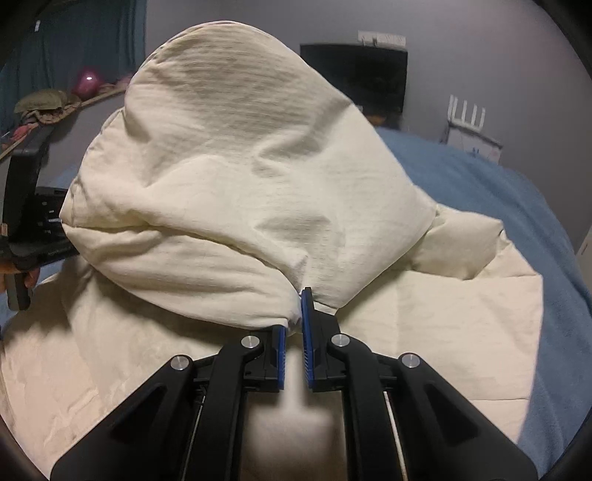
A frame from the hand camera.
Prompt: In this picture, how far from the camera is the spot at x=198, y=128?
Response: ~0.116 m

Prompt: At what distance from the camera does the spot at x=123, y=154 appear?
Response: ~0.104 m

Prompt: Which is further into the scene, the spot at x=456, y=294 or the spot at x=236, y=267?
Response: The spot at x=456, y=294

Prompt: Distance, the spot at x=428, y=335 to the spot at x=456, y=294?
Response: ~0.053 m

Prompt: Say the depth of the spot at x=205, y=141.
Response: ~0.118 m

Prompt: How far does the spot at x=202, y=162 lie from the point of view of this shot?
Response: ~0.114 m

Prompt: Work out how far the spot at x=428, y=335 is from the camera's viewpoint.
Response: ~0.130 m

